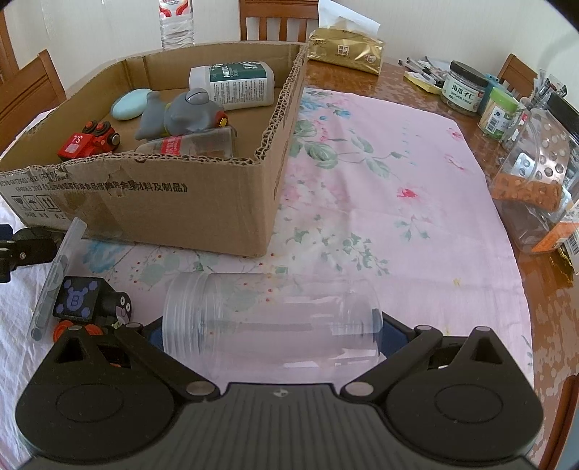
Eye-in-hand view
From this vantage point, how far off is the spot at pixel (253, 86)?
22.4 cm

Which object has the greater depth, the spot at pixel (215, 303) or the spot at pixel (368, 152)?
The spot at pixel (368, 152)

Tell me the distance between the camera and the spot at pixel (180, 52).
25.5 cm

The spot at pixel (327, 196) — depth?
20.3 cm

How far is the spot at pixel (327, 196) away from the spot at pixel (215, 303)?
13.0 cm

Find the real distance, not the image one, between the spot at pixel (368, 152) and the spot at pixel (405, 191).
5.6 cm

Find which of the spot at pixel (405, 191) and the spot at pixel (181, 171) lies farther from the camera.
The spot at pixel (405, 191)

